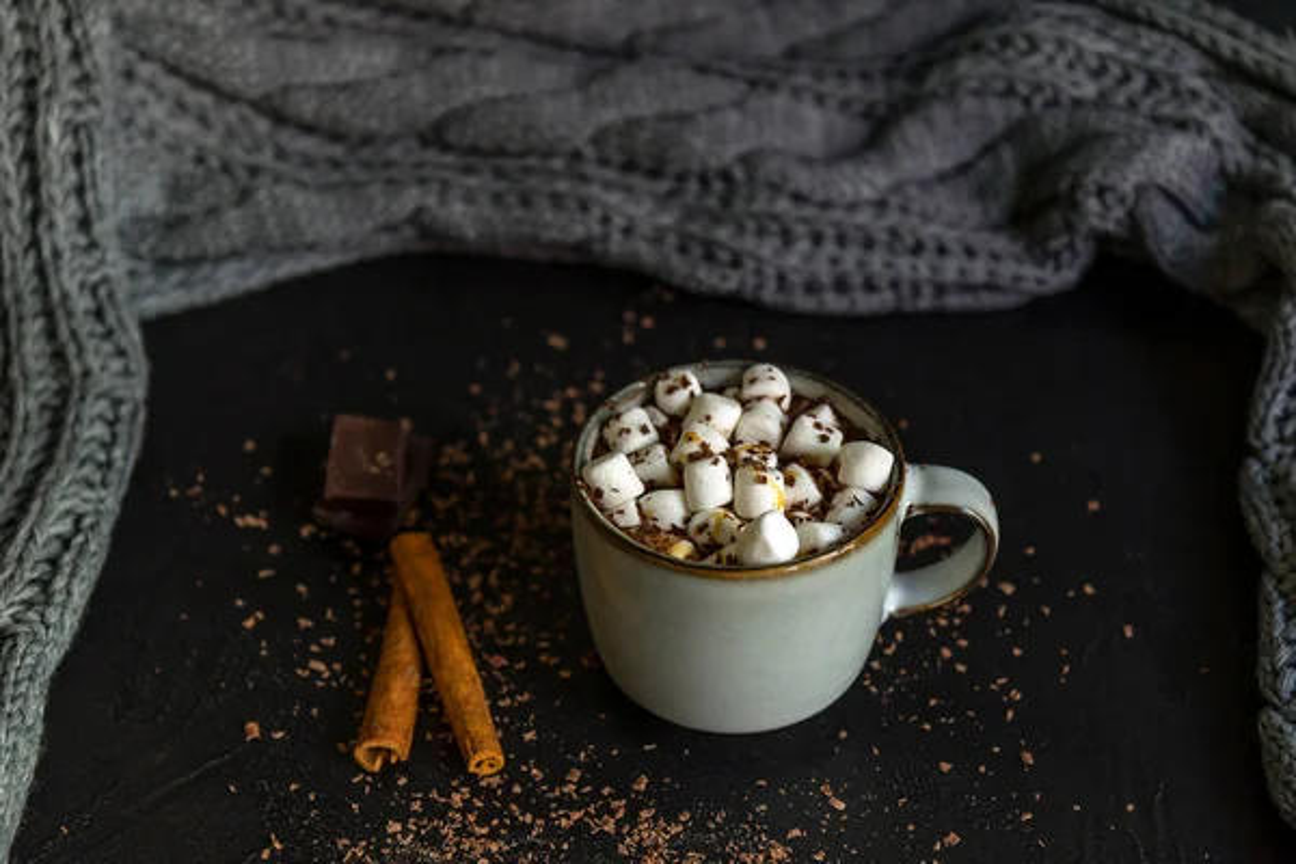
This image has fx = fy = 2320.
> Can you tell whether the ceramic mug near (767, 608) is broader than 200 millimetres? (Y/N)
N
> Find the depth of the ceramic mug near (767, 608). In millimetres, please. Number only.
592
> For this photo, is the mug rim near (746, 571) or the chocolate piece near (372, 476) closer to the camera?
mug rim
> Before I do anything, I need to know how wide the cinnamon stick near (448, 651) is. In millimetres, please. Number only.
12
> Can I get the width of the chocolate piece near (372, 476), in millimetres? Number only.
29
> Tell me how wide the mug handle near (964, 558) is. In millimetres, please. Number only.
27
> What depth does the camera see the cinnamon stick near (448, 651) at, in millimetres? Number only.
645
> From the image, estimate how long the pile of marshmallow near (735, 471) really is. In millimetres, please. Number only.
80
